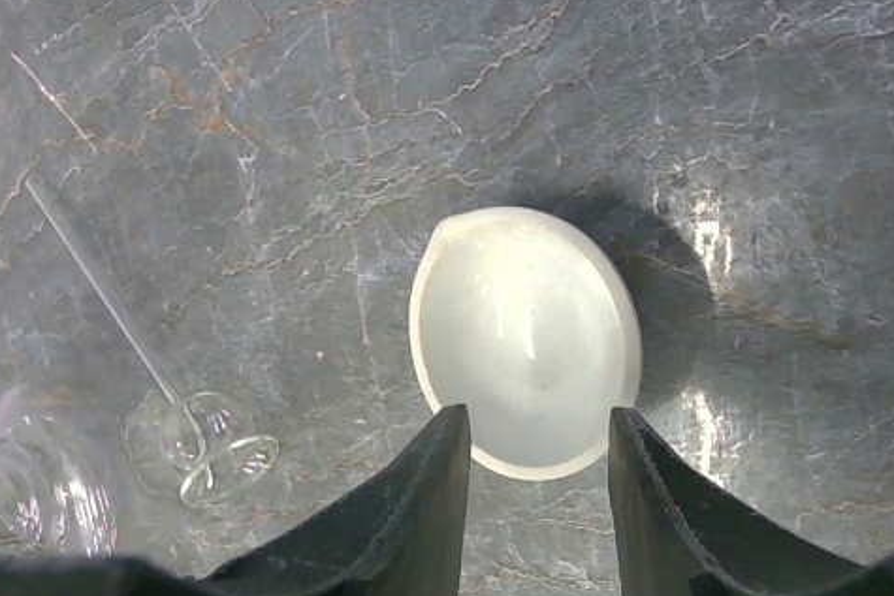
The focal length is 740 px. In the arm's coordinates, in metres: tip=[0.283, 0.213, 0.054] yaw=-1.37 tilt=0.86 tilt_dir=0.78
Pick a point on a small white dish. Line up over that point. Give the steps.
Small white dish: at (522, 324)
Where the gripper would land: (595, 396)
Offset right in the picture ≈ -0.022 m
Offset up in the picture ≈ 0.014 m
Picture right, in the arm's axes = (cos(yaw), sin(yaw)) = (cos(-1.37), sin(-1.37)) = (0.199, -0.980)
Picture up, in the arm's axes = (-sin(yaw), cos(yaw)) = (0.980, 0.199)
Move = offset right * picture right + offset up * picture up = -0.022 * (0.199, -0.980) + 0.014 * (0.980, 0.199) = (0.009, 0.024) m
New position = tip + move = (0.283, 0.213) + (0.009, 0.024) = (0.292, 0.237) m
Length of the move = sqrt(0.009^2 + 0.024^2) = 0.026 m
Lined up before the move (within 0.02 m)? 0.026 >= 0.02, so no
